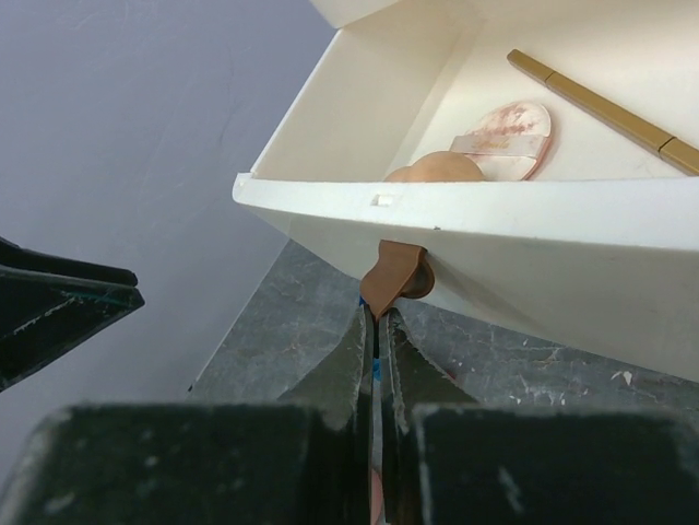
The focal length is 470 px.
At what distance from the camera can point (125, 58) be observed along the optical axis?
629 mm

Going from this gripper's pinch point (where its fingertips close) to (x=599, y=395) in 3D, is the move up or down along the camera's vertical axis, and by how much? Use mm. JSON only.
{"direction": "down", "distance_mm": 65}

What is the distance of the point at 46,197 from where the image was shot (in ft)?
2.031

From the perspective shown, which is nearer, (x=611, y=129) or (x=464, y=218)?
(x=464, y=218)

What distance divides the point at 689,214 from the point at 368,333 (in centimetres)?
7.2

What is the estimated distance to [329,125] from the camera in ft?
0.842

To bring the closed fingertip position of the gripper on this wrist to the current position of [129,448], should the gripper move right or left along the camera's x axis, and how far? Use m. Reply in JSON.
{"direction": "left", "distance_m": 0.024}

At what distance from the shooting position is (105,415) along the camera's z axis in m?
0.035

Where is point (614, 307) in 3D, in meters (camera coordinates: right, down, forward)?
(0.061, 0.011, 0.105)

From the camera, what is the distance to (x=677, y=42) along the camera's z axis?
6.96 inches

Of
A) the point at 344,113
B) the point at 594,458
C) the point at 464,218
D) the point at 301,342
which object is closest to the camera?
the point at 594,458

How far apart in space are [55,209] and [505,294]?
0.653m

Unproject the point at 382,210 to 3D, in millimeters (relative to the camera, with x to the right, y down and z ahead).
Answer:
(9, -14, 129)

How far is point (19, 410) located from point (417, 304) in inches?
22.43

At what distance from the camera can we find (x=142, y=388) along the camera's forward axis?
2.396 feet

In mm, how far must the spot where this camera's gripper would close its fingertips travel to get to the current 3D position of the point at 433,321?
274

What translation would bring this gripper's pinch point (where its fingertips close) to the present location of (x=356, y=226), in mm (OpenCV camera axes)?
(-7, -28, -8)

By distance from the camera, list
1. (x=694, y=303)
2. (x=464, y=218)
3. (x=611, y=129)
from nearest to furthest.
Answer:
1. (x=694, y=303)
2. (x=464, y=218)
3. (x=611, y=129)

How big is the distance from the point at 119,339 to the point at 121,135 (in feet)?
0.937

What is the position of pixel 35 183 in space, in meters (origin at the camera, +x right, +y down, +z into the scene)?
(-0.388, -0.098, 0.611)

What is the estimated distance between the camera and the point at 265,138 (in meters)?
0.741

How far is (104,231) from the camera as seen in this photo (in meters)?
0.660

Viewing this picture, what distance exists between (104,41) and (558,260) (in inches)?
26.94

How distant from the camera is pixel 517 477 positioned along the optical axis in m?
0.030

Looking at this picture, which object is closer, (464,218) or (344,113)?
(464,218)

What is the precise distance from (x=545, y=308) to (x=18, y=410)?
0.745 m

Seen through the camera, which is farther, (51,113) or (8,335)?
(51,113)
